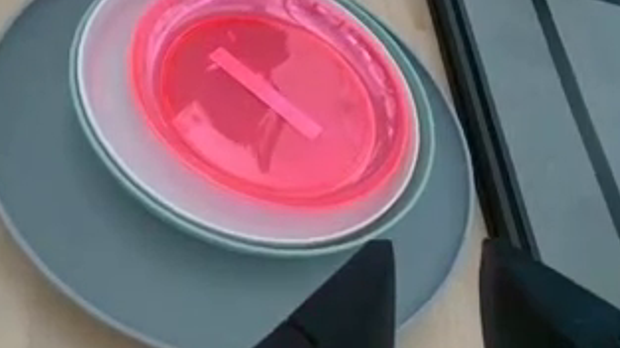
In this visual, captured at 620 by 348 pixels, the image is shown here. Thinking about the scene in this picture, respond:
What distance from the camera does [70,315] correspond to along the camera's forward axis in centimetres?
29.1

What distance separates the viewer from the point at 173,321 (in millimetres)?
292

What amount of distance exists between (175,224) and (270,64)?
12.2cm

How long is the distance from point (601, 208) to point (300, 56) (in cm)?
162.3

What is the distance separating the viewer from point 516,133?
1.799 metres

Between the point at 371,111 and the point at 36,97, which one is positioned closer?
the point at 36,97

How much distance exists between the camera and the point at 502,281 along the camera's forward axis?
8.8 cm

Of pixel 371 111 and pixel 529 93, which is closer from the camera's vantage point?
pixel 371 111

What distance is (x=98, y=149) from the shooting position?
295 millimetres

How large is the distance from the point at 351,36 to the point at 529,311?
0.323 meters

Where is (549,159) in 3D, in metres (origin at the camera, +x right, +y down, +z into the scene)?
(0.690, -0.043, 1.793)

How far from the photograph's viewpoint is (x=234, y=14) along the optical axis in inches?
14.41

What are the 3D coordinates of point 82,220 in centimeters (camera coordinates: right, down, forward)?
(-10.2, 2.1, 30.0)

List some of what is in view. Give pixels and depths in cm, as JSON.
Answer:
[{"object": "pale medium plate", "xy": [100, 44], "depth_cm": 32.0}]

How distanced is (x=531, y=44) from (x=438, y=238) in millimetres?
1878

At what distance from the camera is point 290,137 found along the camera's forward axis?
0.353 metres

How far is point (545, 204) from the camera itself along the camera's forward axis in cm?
169.0

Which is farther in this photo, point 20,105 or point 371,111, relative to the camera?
point 371,111
